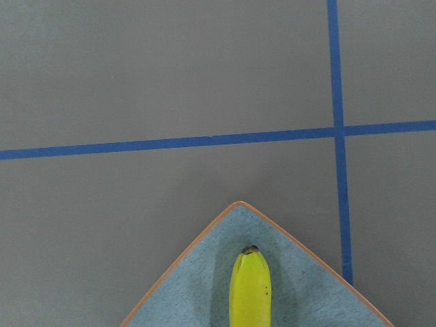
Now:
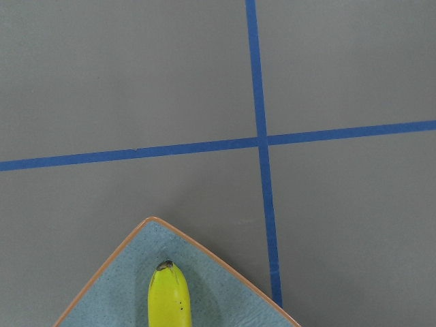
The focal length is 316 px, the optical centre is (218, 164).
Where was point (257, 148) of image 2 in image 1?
[333, 138]
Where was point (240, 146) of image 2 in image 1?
[316, 136]
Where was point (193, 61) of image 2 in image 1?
[272, 50]
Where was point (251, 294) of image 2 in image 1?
[334, 283]
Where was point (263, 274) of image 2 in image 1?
[335, 265]
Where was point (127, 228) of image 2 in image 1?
[200, 214]
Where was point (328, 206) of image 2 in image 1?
[404, 200]
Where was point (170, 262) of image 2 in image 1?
[256, 247]
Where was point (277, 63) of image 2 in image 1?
[357, 53]
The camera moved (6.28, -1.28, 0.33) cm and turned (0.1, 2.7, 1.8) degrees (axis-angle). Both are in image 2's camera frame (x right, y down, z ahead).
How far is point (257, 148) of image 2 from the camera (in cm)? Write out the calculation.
In image 1: (333, 138)
Lens distortion: small
With the camera's turn undone = (333, 138) rotated by (-0.1, -2.7, -1.8) degrees = (316, 136)
Shift in x = 316 - 257 = 59 px
Pixels from centre = 316 - 218 = 98 px
Depth = (focal length * move right - pixels from centre * move ahead) / shift = (316 * 6.28 - 98 * 0.33) / 59 = (1984.48 - 32.34) / 59 = 1952.14 / 59 = 33.1 cm
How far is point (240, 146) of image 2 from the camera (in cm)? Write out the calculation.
In image 1: (316, 136)
Lens distortion: small
With the camera's turn undone = (316, 136) rotated by (-0.1, -2.7, -1.8) degrees = (299, 134)
Shift in x = 299 - 240 = 59 px
Pixels from centre = 299 - 218 = 81 px
Depth = (focal length * move right - pixels from centre * move ahead) / shift = (316 * 6.28 - 81 * 0.33) / 59 = (1984.48 - 26.73) / 59 = 1957.75 / 59 = 33.2 cm
